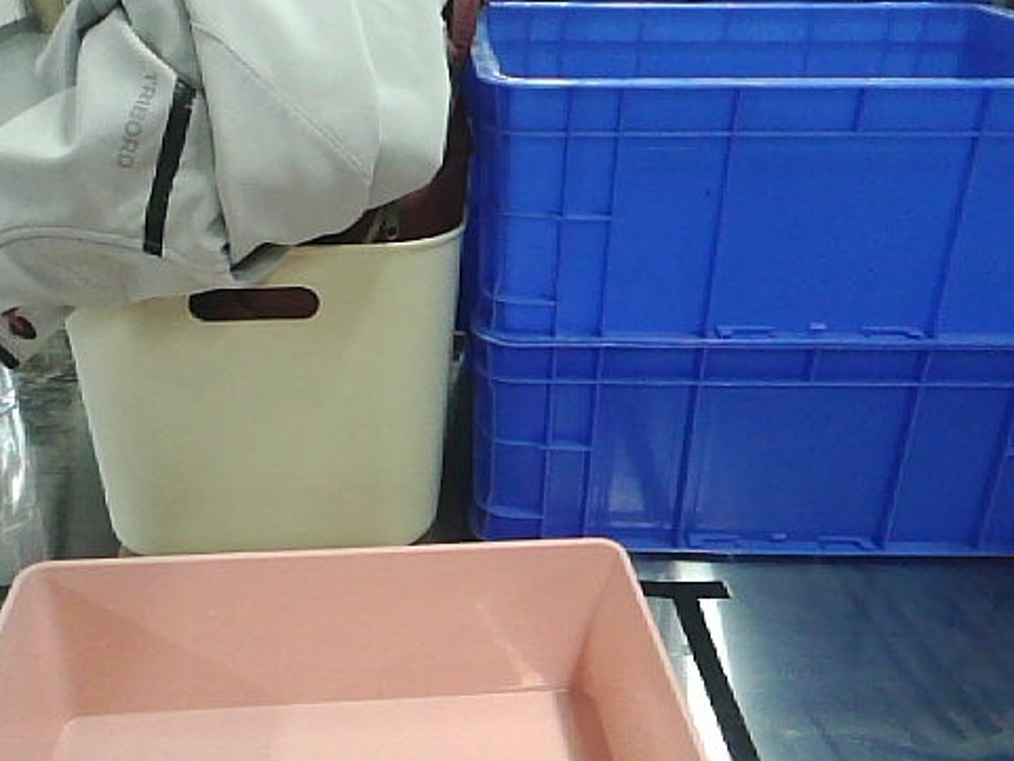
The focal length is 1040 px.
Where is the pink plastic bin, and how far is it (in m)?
(443, 717), 0.586 m
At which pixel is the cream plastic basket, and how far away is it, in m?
(329, 431), 0.663 m
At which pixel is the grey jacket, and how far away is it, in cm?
(230, 76), 48.4 cm
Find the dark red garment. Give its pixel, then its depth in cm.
(439, 209), 63.9 cm
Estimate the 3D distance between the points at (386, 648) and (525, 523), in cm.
16.9
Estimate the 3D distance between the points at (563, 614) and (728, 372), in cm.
19.6
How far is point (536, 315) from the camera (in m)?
0.642
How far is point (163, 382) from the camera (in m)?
0.634
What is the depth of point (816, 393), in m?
0.670
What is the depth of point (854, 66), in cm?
87.0
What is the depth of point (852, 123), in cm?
59.0
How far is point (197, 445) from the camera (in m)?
0.658
